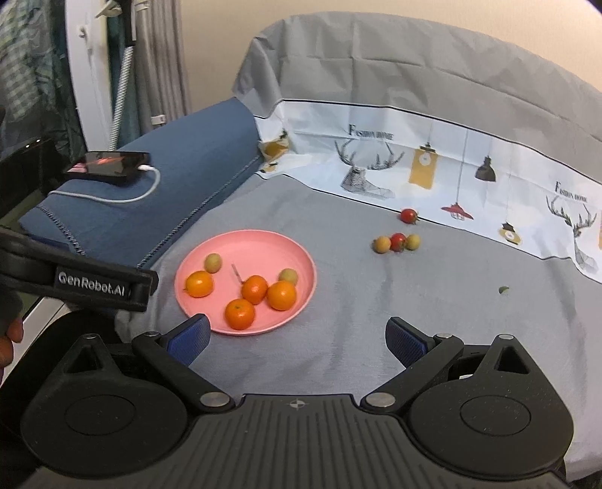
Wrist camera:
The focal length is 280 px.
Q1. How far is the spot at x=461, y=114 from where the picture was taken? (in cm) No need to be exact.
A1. Around 55 centimeters

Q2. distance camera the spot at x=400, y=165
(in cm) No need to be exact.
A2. Around 65 centimeters

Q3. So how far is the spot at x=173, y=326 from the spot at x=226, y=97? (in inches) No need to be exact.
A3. Around 37 inches

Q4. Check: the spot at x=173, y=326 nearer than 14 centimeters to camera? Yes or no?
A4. No

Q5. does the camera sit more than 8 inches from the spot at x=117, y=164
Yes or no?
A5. Yes

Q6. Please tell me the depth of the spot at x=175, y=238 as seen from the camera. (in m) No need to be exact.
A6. Around 0.45 meters

